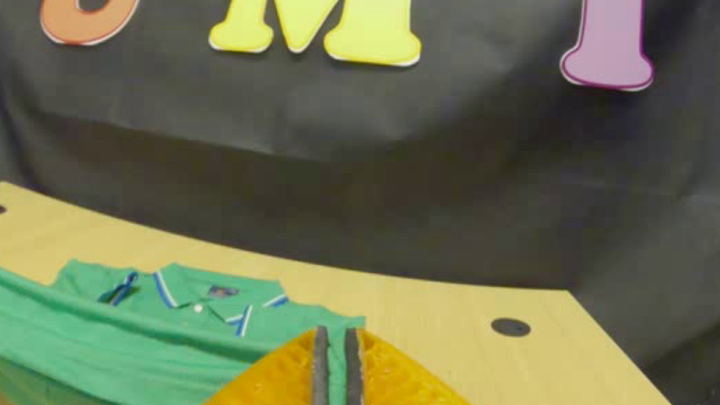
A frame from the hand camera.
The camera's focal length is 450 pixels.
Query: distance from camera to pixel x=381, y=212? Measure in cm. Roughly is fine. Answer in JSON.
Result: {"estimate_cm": 68}
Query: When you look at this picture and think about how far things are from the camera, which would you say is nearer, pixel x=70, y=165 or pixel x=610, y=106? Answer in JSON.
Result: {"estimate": "pixel x=610, y=106"}
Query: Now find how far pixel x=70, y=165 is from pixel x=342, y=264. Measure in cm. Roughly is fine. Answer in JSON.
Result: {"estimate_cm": 56}
